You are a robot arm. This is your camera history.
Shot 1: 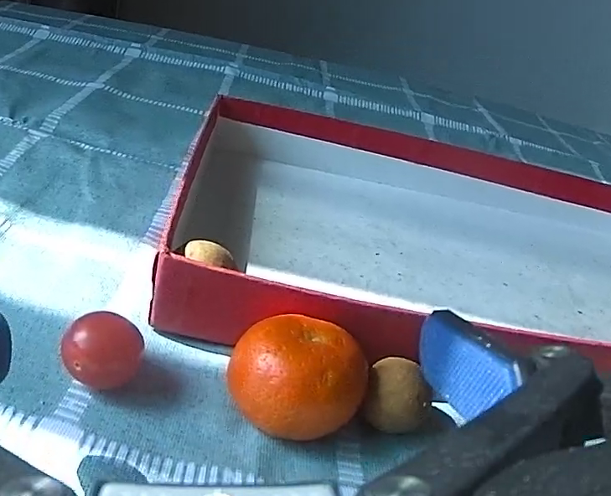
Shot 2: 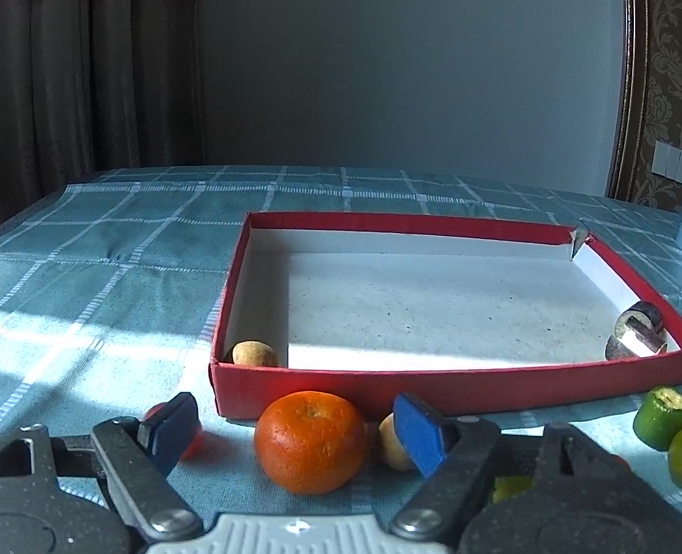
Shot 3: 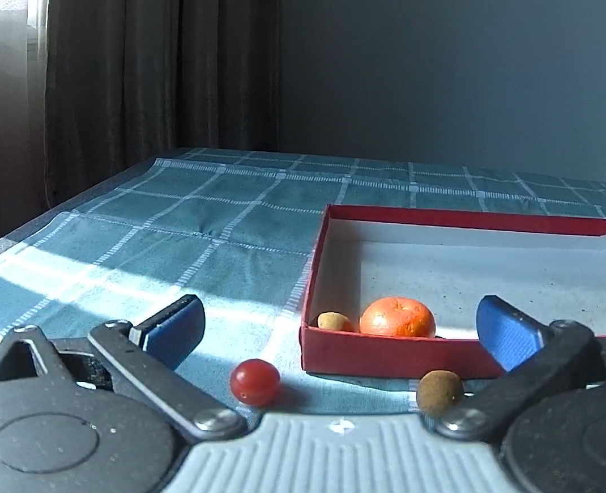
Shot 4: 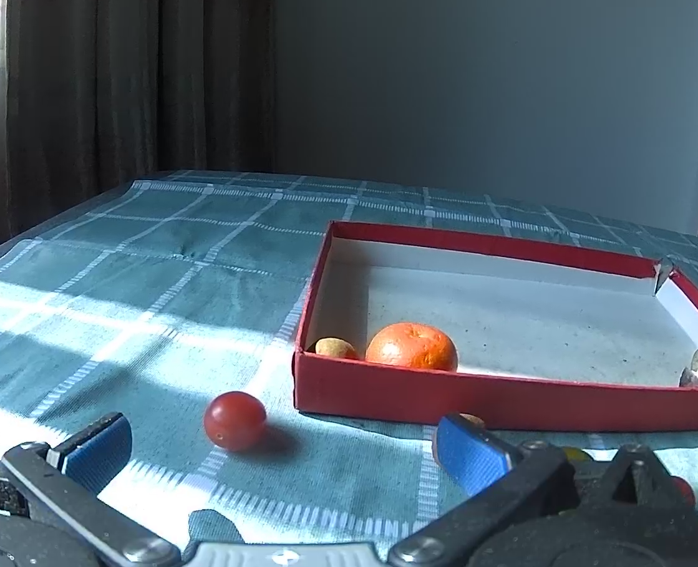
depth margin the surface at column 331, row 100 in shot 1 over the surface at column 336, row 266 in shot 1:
24.4 cm
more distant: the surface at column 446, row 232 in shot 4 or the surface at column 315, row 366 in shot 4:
The surface at column 446, row 232 in shot 4
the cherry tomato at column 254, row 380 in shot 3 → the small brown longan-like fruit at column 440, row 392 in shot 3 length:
9.3 cm
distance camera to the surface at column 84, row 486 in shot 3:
4.6 cm
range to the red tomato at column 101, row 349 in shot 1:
18.3 cm
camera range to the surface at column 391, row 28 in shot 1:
119.3 cm
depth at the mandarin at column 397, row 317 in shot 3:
23.3 cm
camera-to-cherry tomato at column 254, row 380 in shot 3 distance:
20.6 cm
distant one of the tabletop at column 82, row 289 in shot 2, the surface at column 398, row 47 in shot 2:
The surface at column 398, row 47 in shot 2
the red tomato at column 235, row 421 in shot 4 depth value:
17.7 cm
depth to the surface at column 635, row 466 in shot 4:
8.4 cm
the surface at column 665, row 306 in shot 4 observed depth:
34.9 cm
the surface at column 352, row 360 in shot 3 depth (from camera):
22.7 cm
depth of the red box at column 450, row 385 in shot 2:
18.1 cm
